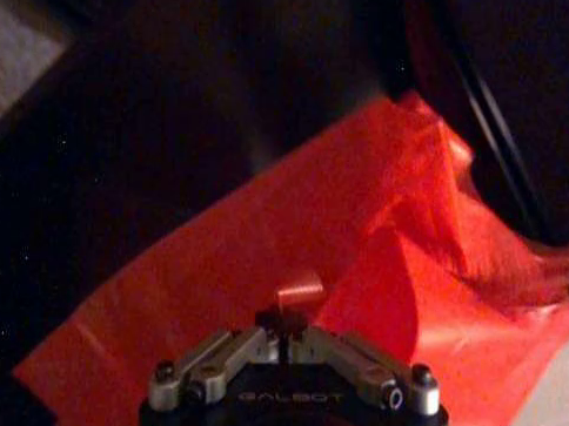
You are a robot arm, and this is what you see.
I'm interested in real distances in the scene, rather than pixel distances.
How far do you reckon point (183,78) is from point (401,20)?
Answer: 0.232 m.
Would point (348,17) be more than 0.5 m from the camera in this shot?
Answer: No.
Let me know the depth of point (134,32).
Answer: 0.439 m.
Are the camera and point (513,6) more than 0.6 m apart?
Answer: No.
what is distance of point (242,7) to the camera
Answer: 0.398 m.
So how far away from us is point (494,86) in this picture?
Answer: 0.315 m.
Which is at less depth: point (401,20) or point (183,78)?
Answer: Point (401,20).
